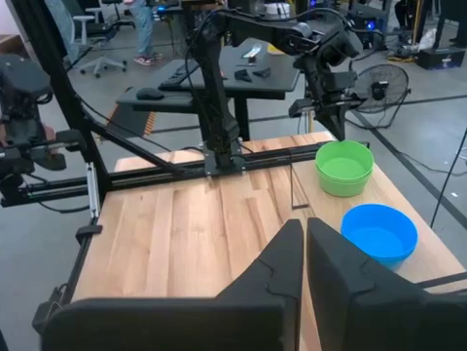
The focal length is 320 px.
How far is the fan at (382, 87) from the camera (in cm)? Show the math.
Real size: about 40.4 cm
Edge pixels: (380, 64), (384, 109)
Size in the image = sqrt((384 - 380)^2 + (109 - 64)^2) = 45 px
Depth = focal length * real size / size in the image = 320 * 40.4 / 45 = 287.3 cm
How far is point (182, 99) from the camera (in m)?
1.309
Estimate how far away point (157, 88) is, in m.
1.375
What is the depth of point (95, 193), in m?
0.852
